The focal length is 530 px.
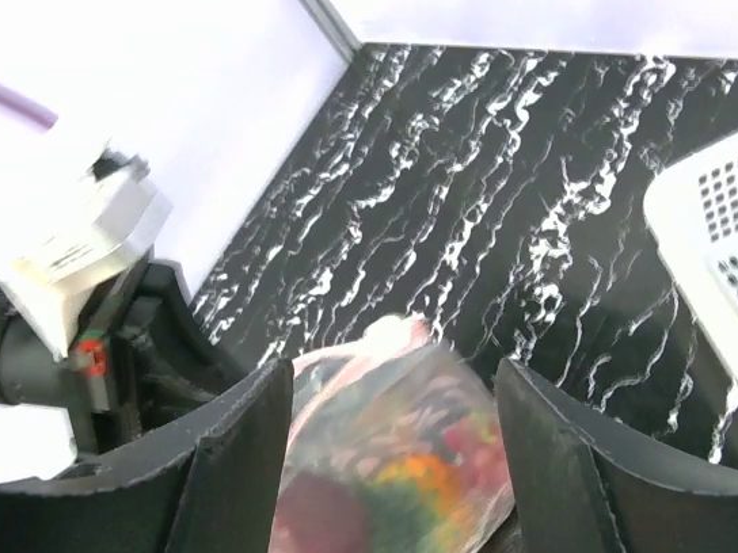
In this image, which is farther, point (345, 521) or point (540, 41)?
point (540, 41)

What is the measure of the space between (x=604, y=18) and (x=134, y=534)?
0.71m

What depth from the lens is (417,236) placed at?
670 mm

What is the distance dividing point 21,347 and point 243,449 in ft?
0.66

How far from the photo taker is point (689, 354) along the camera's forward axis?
44.1 cm

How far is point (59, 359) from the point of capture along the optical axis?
231mm

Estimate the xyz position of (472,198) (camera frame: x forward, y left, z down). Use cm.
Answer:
(65.0, -12.8, -9.5)

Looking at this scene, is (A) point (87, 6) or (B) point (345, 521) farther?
(A) point (87, 6)

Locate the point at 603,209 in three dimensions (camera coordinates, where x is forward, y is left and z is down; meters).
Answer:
(0.549, -0.247, -0.071)

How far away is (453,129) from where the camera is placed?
72.2cm

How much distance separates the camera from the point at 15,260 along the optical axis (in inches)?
7.99

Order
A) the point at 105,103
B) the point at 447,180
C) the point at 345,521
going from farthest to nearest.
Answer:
the point at 105,103, the point at 447,180, the point at 345,521

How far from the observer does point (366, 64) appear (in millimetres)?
902

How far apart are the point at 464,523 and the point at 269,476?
0.30 metres

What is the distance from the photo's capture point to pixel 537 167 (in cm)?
61.9

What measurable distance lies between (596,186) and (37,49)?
68.2 cm

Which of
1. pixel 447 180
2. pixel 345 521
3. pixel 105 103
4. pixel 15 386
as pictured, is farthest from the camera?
pixel 105 103

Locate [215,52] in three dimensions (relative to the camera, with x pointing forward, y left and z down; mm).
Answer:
(817, 229, -335)

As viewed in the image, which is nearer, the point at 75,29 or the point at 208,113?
the point at 75,29

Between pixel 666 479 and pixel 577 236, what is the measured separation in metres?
0.53

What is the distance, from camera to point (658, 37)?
1.934 ft

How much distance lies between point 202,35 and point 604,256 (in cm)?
64.3

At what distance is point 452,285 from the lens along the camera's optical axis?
60.7cm
